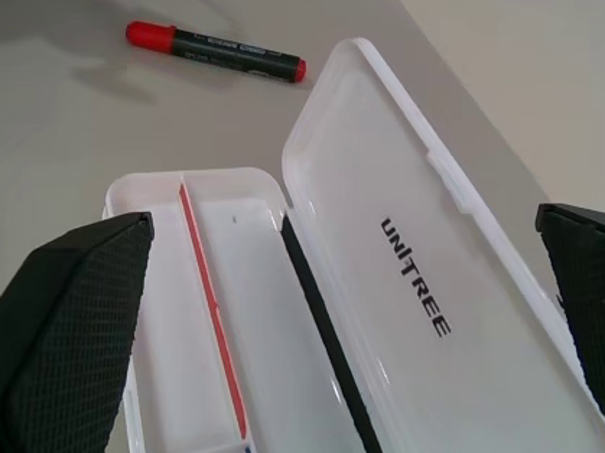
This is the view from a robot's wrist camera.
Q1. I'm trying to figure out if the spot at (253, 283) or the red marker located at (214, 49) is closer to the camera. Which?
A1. The spot at (253, 283), by the look of it.

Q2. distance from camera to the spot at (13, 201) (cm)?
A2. Estimated at 26.5 centimeters.

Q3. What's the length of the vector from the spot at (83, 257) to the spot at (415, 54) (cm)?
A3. Roughly 44.2 centimeters.

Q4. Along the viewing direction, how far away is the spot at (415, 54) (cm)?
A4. It's 47.2 centimeters away.

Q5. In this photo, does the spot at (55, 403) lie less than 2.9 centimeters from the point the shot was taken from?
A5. Nope.

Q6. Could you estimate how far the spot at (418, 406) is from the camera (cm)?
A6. That's 21.1 centimeters.

